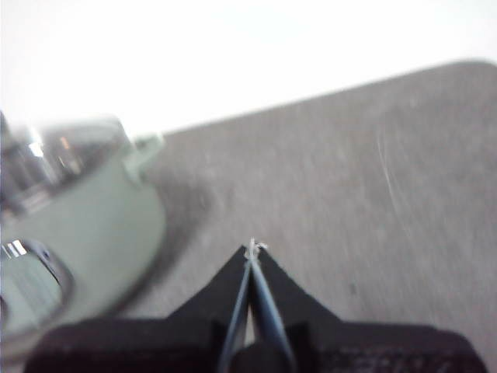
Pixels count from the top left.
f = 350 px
fingertips—the lid at x=43, y=159 distance? Answer in mm.
402
